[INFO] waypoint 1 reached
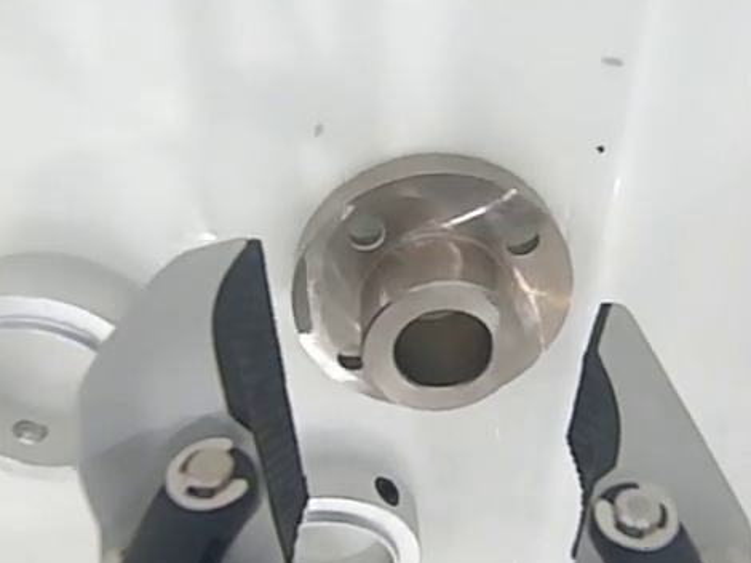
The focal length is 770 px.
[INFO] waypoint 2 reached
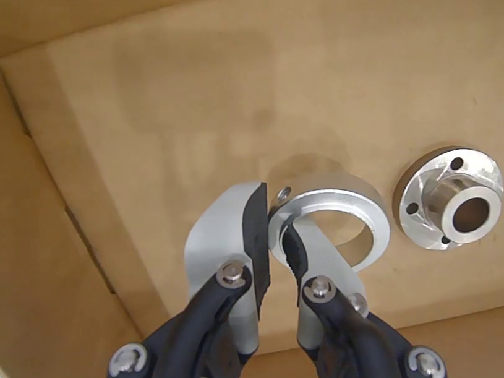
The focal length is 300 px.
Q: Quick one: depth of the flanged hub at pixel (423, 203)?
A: 14.8 cm
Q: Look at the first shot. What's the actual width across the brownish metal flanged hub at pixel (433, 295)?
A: 5.3 cm
